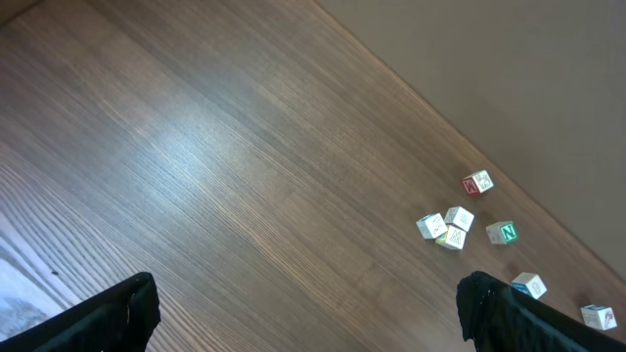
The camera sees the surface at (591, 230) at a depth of 55.2 cm.
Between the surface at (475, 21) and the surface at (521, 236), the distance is 37.1 cm.
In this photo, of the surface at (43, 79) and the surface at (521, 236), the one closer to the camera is the surface at (43, 79).
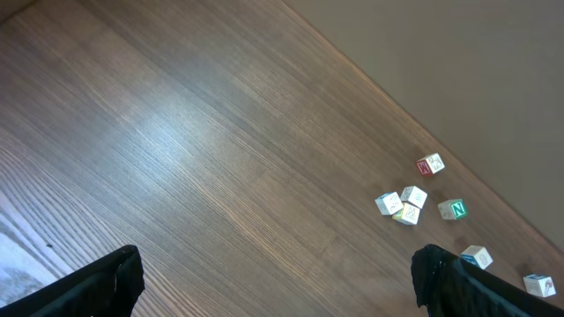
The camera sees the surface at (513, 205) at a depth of 57.7 cm.
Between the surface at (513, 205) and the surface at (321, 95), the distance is 45.3 cm.
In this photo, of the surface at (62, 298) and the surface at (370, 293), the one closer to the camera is the surface at (62, 298).
